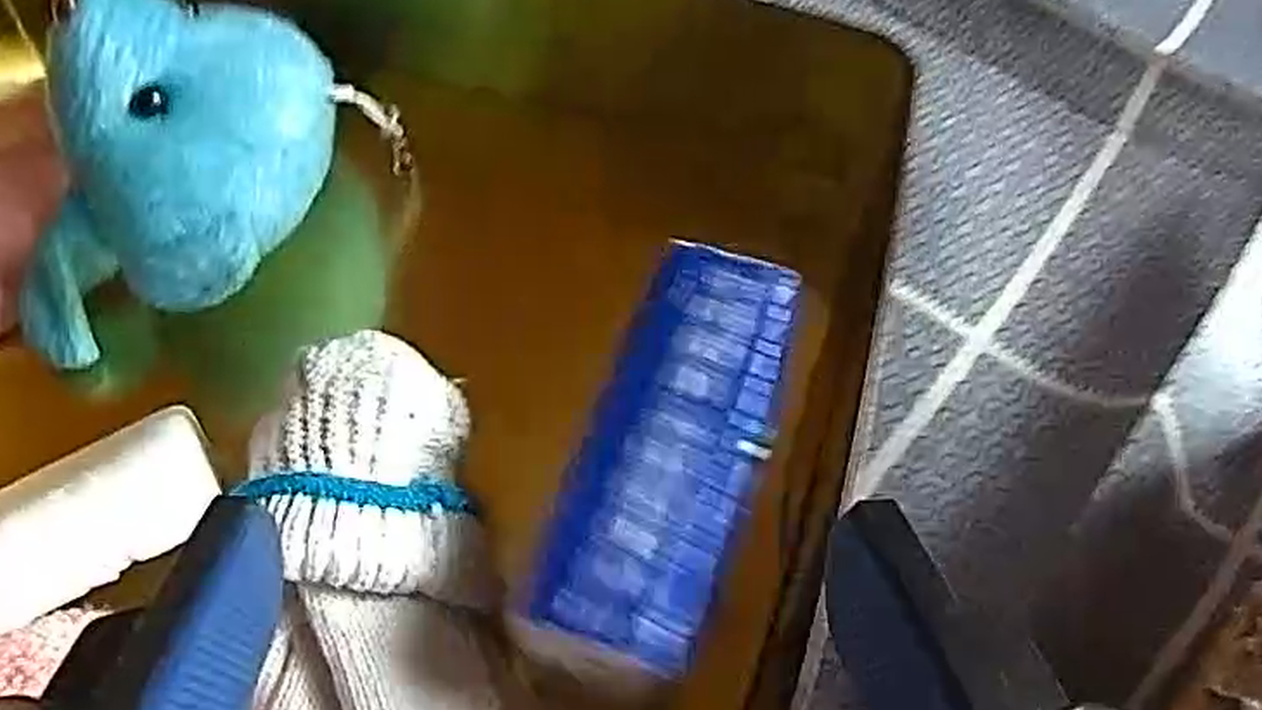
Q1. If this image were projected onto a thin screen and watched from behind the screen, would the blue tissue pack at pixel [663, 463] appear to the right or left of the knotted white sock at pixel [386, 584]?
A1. Left

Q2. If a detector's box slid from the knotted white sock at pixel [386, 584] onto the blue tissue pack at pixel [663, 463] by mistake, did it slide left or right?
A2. Right

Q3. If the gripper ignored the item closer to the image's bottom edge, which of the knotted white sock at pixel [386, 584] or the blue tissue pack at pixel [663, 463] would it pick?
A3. The blue tissue pack

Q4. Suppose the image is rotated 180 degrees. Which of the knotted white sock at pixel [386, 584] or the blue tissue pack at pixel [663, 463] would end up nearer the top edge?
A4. The knotted white sock

